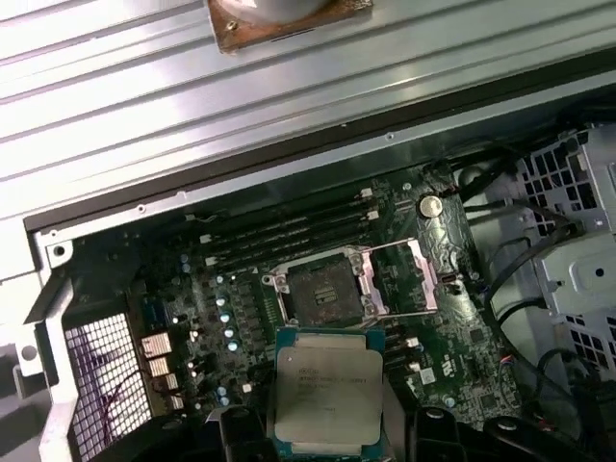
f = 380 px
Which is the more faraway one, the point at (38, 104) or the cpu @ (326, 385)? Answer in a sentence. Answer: In this photo, of the point at (38, 104) and the cpu @ (326, 385), the more distant one is the point at (38, 104).
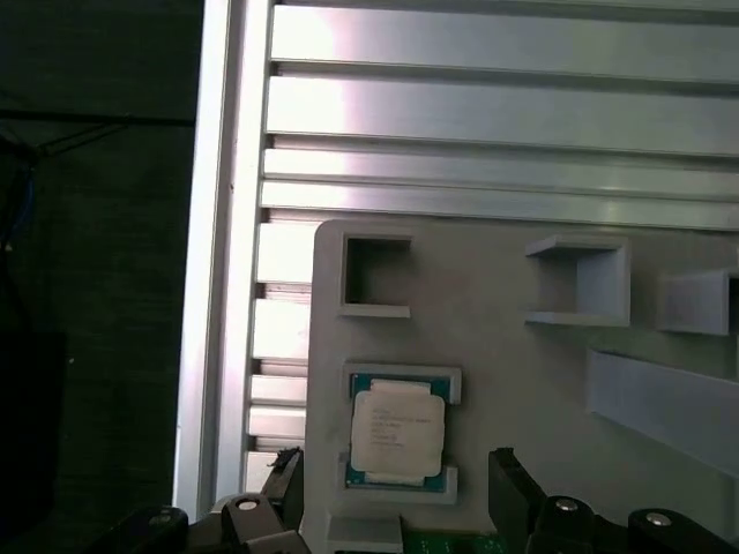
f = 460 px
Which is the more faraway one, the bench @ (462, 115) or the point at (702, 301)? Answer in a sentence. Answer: In this photo, of the bench @ (462, 115) and the point at (702, 301), the more distant one is the bench @ (462, 115).
